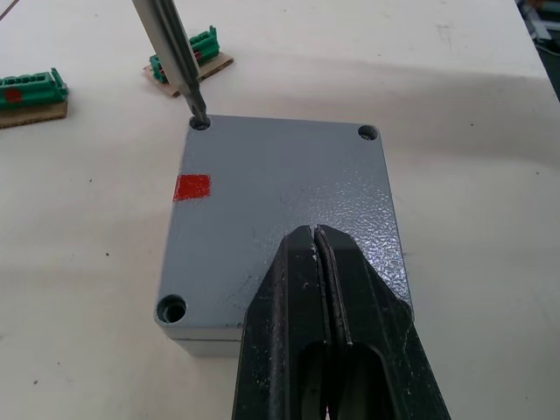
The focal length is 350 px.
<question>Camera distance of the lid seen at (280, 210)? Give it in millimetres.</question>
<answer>Somewhere near 107 mm.</answer>
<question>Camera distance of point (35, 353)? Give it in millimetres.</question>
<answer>Somewhere near 133 mm.</answer>
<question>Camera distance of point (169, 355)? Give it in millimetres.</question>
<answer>Somewhere near 135 mm.</answer>
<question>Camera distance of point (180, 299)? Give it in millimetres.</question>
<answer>Somewhere near 92 mm.</answer>
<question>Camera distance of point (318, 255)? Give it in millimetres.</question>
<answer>Somewhere near 86 mm.</answer>
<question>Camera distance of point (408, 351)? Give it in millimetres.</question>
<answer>Somewhere near 58 mm.</answer>
